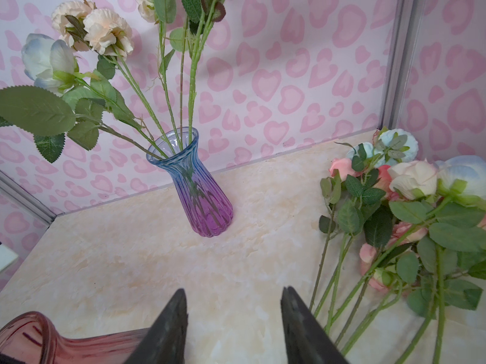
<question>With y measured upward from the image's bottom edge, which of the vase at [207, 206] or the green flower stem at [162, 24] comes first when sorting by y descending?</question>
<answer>The green flower stem</answer>
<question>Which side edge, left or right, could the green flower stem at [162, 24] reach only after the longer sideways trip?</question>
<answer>Right</answer>
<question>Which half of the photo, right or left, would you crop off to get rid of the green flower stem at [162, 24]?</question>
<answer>Left</answer>
